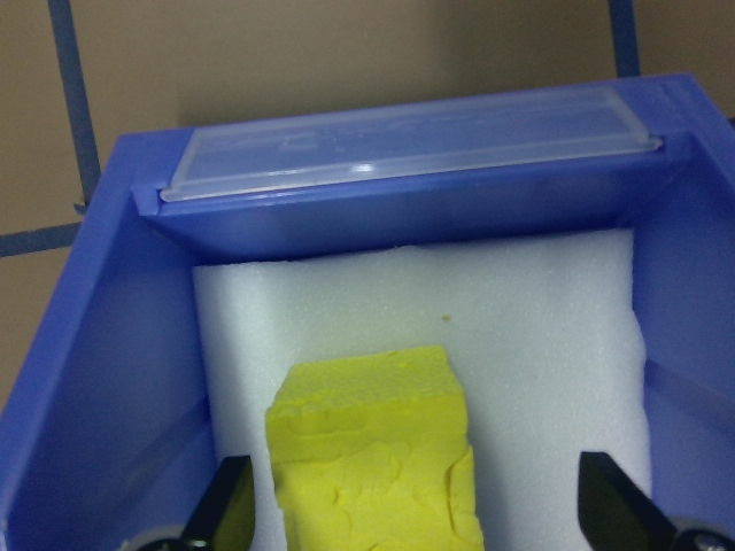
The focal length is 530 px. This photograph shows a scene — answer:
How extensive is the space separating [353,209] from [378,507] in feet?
0.30

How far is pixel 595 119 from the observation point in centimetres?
17.2

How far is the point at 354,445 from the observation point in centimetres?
15.1

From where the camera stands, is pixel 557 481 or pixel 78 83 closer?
pixel 557 481

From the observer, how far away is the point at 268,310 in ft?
0.68

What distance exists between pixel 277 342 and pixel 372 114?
0.308 feet

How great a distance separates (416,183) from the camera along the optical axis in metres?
0.17

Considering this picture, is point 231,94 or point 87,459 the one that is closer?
point 87,459

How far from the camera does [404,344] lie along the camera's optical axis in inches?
8.18

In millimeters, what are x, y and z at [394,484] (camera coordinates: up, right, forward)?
(-60, 6, 152)

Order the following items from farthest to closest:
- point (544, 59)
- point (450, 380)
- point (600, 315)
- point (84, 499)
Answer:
1. point (544, 59)
2. point (600, 315)
3. point (450, 380)
4. point (84, 499)

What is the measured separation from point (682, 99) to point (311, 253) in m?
0.14

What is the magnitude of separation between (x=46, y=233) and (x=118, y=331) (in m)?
0.12

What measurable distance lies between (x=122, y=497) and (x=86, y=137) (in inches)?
6.43

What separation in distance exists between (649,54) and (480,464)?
0.18 meters

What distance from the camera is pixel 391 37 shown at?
22.9 cm

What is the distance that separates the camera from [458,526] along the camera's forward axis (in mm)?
152

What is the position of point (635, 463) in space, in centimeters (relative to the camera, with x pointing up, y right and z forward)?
(-7.4, 10.4, 20.9)

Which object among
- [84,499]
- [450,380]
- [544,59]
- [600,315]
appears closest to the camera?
[84,499]

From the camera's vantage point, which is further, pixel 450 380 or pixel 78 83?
pixel 78 83

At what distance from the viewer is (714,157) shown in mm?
155

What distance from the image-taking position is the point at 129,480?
6.10 inches

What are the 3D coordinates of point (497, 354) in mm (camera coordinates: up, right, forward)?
(-30, 49, 207)
